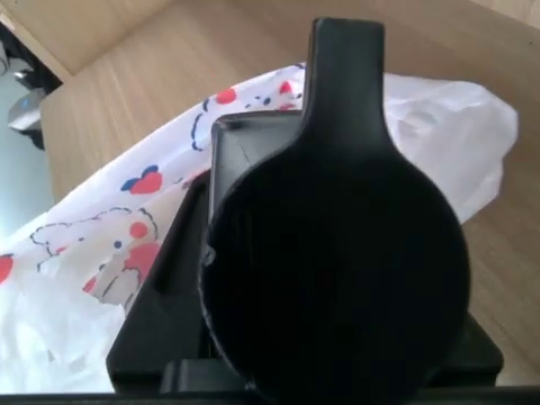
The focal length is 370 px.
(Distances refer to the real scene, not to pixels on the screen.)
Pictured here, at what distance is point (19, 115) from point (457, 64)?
1.801 meters

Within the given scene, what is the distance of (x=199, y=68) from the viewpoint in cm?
46.8

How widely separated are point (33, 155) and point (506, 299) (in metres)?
2.087

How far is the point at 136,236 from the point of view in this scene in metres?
0.325

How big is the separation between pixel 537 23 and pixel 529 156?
0.406ft

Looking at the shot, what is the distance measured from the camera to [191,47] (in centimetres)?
50.0

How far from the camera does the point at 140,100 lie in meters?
0.475

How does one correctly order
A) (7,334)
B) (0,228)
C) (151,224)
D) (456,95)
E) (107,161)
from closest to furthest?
1. (456,95)
2. (7,334)
3. (151,224)
4. (107,161)
5. (0,228)

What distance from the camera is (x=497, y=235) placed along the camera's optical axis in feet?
0.843

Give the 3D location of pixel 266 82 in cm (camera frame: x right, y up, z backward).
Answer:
(-0.3, 8.1, -24.9)

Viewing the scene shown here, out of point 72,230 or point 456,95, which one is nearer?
point 456,95

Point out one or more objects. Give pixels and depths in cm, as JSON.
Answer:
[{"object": "bag", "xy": [87, 259], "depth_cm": 30.2}]

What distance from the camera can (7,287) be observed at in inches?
10.32

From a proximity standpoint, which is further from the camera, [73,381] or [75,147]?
[75,147]

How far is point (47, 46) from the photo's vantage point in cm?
53.9

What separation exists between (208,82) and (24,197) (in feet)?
5.330

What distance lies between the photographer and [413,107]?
22.1 centimetres

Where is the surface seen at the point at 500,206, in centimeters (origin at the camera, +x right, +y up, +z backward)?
(15.8, -0.3, -26.6)
